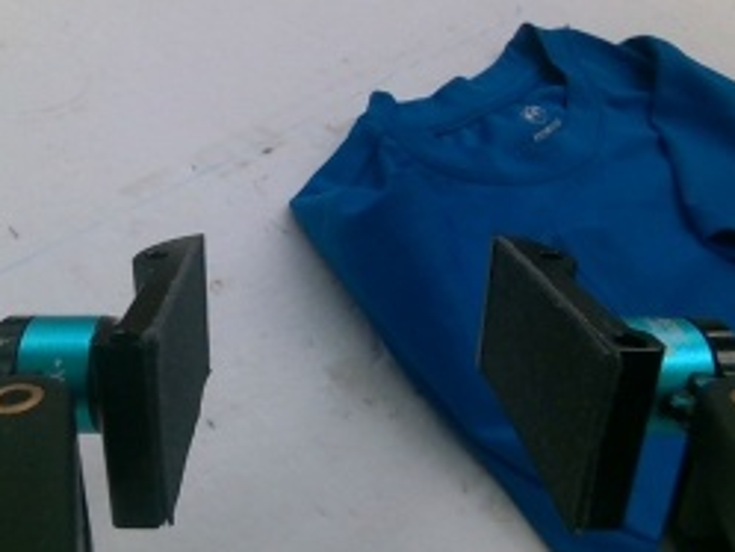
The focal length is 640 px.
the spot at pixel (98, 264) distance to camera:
185mm
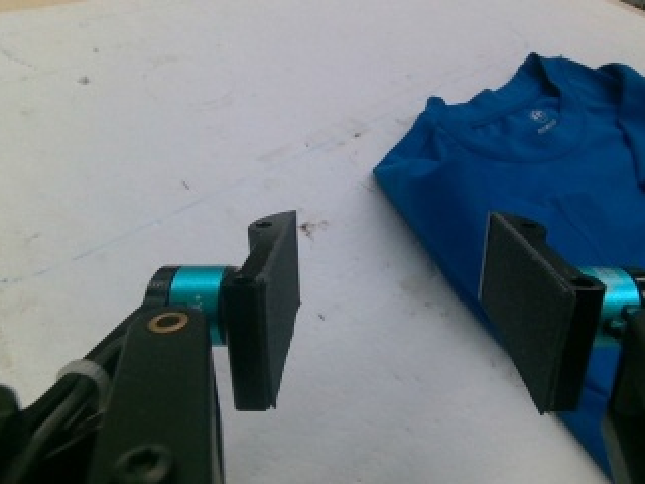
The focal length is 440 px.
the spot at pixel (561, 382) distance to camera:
78mm
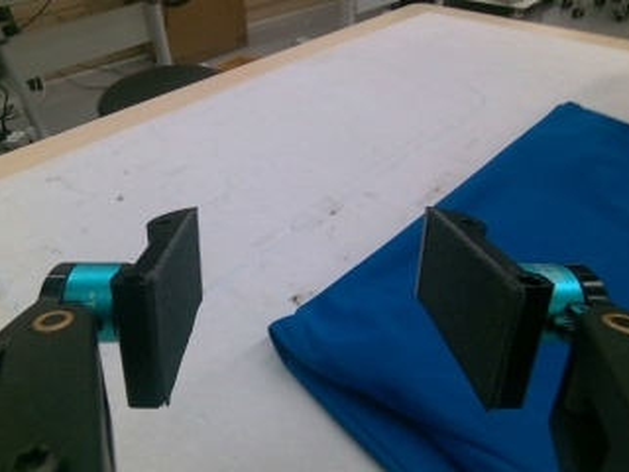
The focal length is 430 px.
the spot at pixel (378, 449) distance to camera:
171mm
